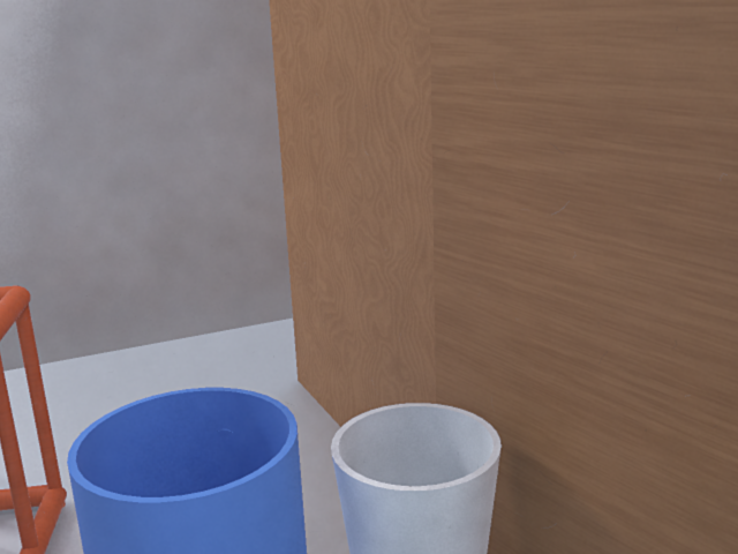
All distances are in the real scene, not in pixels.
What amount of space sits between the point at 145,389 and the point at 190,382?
33 mm

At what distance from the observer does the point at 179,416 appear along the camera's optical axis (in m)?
0.357

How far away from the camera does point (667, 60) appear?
258 millimetres

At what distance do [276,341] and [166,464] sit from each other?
336 millimetres

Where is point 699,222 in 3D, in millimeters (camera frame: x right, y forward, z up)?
(105, 262, 17)

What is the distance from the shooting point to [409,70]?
0.381 metres

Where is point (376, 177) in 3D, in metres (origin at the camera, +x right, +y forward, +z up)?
(0.004, 0.434, 0.052)

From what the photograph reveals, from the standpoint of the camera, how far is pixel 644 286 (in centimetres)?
28.5

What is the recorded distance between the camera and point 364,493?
1.029ft

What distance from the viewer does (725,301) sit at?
260 mm

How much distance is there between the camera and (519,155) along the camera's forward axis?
0.319 meters

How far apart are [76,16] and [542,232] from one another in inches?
21.40

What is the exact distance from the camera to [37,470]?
20.45 inches

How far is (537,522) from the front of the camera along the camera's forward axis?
1.176 ft

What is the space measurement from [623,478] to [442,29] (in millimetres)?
191

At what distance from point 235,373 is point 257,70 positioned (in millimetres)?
303

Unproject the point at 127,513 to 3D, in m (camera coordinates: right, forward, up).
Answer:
(-0.081, 0.281, -0.079)
